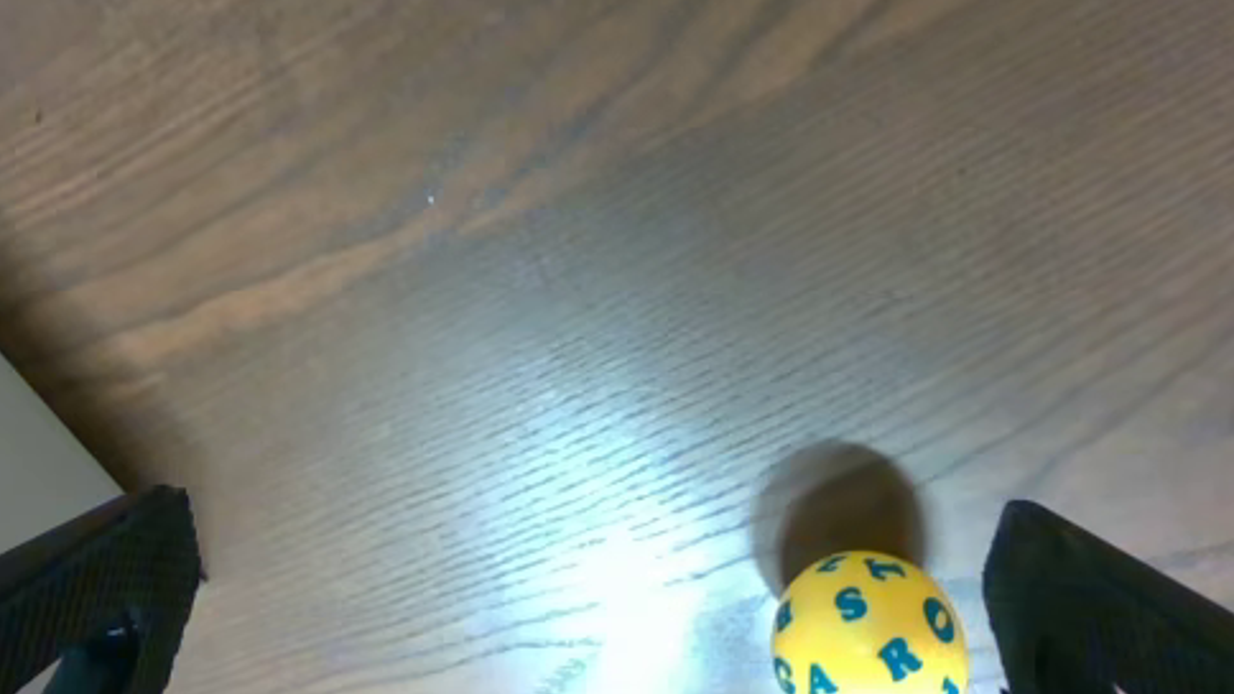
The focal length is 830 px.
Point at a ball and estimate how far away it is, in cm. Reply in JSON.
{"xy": [873, 659], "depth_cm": 26.5}
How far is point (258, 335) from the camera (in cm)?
33.3
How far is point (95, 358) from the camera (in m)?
0.346
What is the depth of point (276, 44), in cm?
30.3
